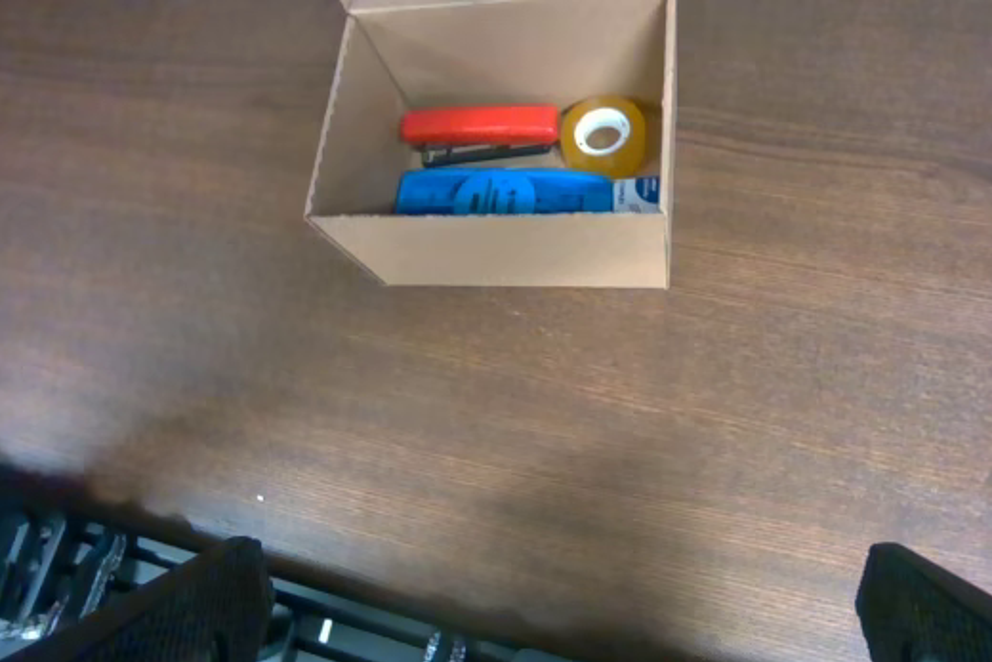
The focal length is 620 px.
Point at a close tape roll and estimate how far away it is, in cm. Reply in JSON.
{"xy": [603, 134], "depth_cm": 42.3}
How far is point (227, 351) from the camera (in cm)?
43.2
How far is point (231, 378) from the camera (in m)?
0.425
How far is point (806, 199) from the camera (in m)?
0.392
